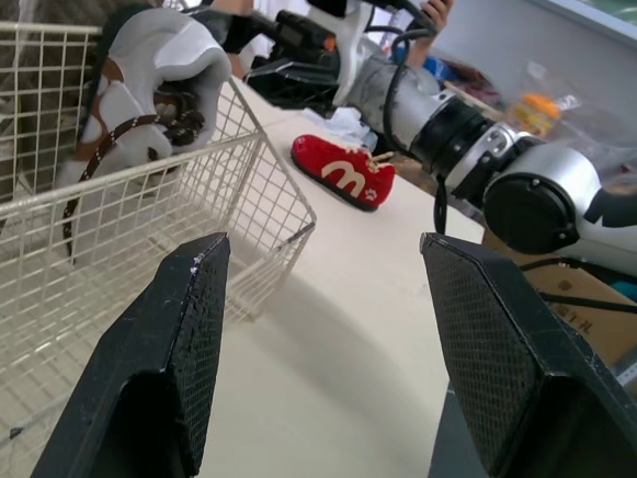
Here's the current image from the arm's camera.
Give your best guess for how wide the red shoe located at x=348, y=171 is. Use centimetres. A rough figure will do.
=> 6 centimetres
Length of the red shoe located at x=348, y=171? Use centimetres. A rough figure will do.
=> 16 centimetres
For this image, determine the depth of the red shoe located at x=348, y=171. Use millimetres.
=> 599 millimetres
